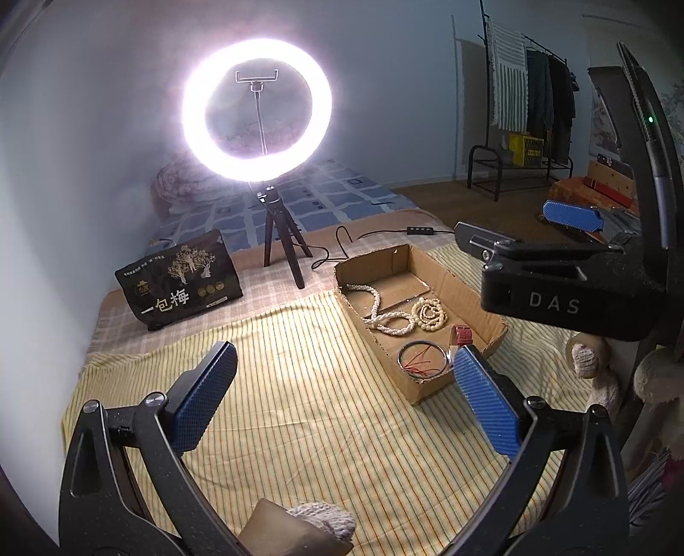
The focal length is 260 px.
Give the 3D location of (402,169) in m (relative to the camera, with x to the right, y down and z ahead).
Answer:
(0.480, -0.798, 1.959)

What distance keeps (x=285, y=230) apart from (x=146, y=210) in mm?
849

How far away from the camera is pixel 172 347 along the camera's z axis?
0.39 m

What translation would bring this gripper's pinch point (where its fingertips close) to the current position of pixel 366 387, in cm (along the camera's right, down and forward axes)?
(3.2, 12.2, 19.6)

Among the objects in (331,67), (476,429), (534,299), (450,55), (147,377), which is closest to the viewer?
(534,299)

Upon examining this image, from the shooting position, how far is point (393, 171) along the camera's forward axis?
1.95m

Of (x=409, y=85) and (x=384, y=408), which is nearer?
(x=384, y=408)

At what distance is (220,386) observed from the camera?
88 millimetres

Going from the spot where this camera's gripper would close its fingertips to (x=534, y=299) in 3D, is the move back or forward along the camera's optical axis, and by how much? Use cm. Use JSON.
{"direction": "back", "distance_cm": 5.4}

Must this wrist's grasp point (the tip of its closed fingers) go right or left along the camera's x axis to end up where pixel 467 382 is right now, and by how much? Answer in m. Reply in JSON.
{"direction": "right", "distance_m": 0.052}

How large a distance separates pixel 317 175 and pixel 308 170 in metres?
0.15

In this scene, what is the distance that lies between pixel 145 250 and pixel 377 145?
164.2 centimetres

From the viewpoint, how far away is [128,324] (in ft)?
1.46

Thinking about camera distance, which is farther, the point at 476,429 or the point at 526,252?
the point at 476,429

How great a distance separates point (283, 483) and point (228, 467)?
0.239 ft

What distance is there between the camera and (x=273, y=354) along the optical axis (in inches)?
15.13

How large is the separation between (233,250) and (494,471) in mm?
754

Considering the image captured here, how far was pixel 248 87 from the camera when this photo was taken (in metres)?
0.34

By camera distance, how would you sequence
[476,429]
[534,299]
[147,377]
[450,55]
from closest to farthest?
1. [534,299]
2. [476,429]
3. [147,377]
4. [450,55]

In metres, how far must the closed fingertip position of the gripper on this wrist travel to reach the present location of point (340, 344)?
0.27

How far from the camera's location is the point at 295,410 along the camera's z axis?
0.30 meters

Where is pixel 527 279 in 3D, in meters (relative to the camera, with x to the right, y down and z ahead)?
(0.066, 0.003, 0.077)

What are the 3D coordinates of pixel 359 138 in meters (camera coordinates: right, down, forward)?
(0.119, -0.933, 1.708)

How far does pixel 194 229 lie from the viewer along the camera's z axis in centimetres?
87.7

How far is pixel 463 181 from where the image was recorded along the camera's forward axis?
82.43 inches

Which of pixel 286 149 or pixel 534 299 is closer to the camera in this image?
pixel 534 299

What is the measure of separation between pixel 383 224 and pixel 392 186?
1424 millimetres
